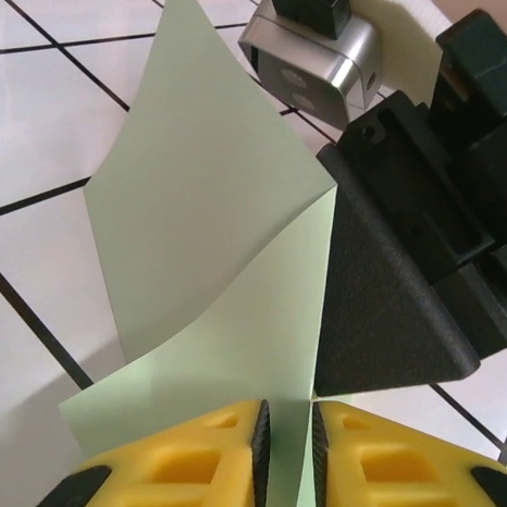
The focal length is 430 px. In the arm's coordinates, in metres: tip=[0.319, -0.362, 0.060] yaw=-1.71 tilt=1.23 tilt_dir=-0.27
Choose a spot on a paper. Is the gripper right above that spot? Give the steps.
Paper: at (249, 348)
Spot straight below the gripper: (233, 486)
Offset right in the picture ~ -0.010 m, ignoring height (the point only appears right of the landing spot because of the viewpoint)
Offset up in the picture ~ 0.016 m
Picture right, in the arm's axes = (cos(yaw), sin(yaw)) = (cos(-1.71), sin(-1.71)) = (-0.139, -0.990)
Picture up, in the arm's axes = (-sin(yaw), cos(yaw)) = (0.990, -0.139)
Move = offset right * picture right + offset up * picture up = -0.010 * (-0.139, -0.990) + 0.016 * (0.990, -0.139) = (0.017, 0.008) m
New position = tip + move = (0.319, -0.362) + (0.017, 0.008) = (0.336, -0.354) m
Length of the move = sqrt(0.017**2 + 0.008**2) = 0.019 m
Lined up (within 0.02 m)? 0.019 < 0.02, so yes
